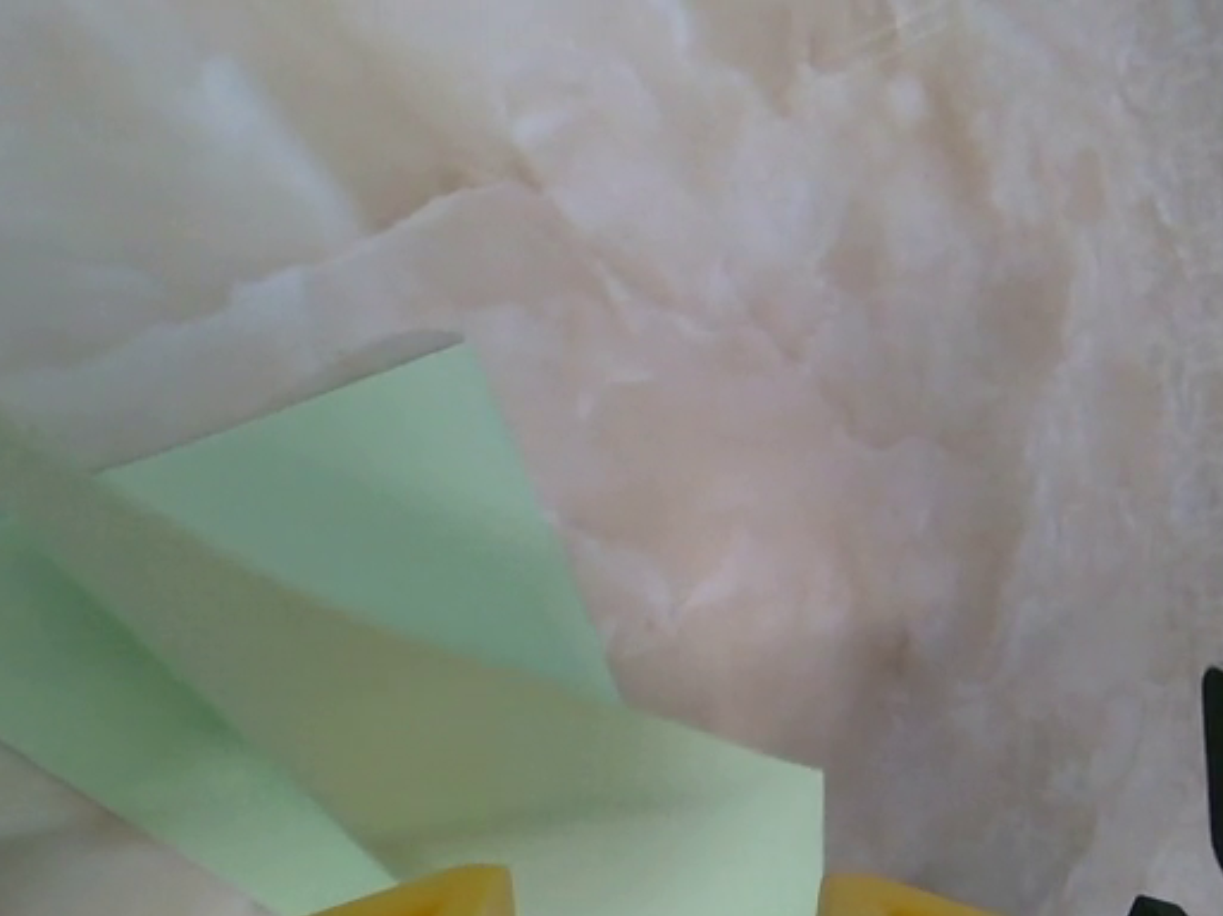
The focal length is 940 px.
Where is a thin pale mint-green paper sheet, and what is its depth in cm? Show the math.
Location: (313, 588)
Opposite edges: (279, 909), (532, 502)
Size in pixels = sqrt((532 - 279)^2 + (909 - 502)^2) = 479 px
Actual size ≈ 6.5 cm
Depth = focal length * actual size / size in pixels = 940 * 6.5 / 479 = 12.8 cm
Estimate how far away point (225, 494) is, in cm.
11.1
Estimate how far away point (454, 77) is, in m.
0.134
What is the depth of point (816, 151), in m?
0.194
